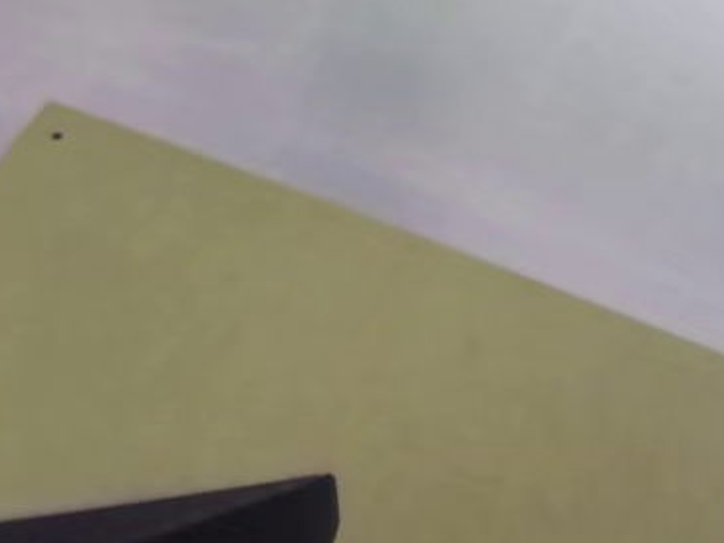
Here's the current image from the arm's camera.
depth of the spot at pixel (596,486)
Give it in mm. Leave out the unit.
343

Which is nearest the camera out of the spot at pixel (362,486) and the spot at pixel (560,8)?
spot at pixel (362,486)

Please report the distance between the lens and the spot at pixel (312,395). Give it in mm. Leave out the unit.
338

Can you see whether the spot at pixel (437,197) or the spot at pixel (231,246) is farther from the camera?
spot at pixel (437,197)

What's the distance from my viewpoint to the spot at pixel (701,66) (mm)? Leave out the unit.
406

how far away is the spot at pixel (312,395) from the spot at pixel (701,66)
Give it in mm. Leave out the unit.
328

Give the 3D distance separating the spot at pixel (437,197) and the spot at pixel (362,486). Give it in mm. Leave out the unit.
292

Distance, the spot at pixel (596,486) to the spot at pixel (560,8) (mm)? Leave out the unit.
299

